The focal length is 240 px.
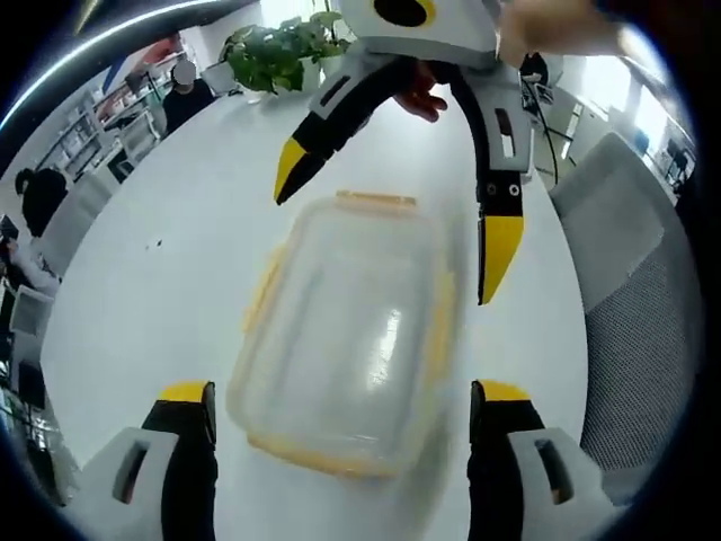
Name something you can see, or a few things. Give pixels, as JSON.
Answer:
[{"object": "clear plastic food container", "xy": [338, 338]}, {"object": "grey mesh chair", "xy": [642, 338]}, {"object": "white table", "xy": [148, 293]}, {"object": "potted plant", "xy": [281, 50]}]

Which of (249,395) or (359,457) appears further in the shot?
(249,395)

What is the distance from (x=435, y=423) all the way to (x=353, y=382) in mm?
74

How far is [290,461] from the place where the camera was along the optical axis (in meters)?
0.142

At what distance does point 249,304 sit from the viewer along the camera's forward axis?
0.713 feet

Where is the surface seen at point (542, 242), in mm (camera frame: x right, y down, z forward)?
(230, -37, 223)

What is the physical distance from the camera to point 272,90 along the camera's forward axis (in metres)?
0.527

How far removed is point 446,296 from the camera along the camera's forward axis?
20.3 cm

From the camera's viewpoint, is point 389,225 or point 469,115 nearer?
point 469,115

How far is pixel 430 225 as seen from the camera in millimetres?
246

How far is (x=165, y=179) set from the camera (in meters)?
0.407

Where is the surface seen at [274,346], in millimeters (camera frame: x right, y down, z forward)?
(-70, 64, 194)

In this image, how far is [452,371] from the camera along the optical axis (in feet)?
0.557

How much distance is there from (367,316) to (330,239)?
9.3 centimetres

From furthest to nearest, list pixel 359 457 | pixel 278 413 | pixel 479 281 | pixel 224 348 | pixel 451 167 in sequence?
pixel 451 167 → pixel 224 348 → pixel 278 413 → pixel 359 457 → pixel 479 281

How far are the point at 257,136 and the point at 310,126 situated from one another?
1.274ft

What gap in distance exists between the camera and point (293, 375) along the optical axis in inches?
7.09

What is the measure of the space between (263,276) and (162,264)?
0.185m
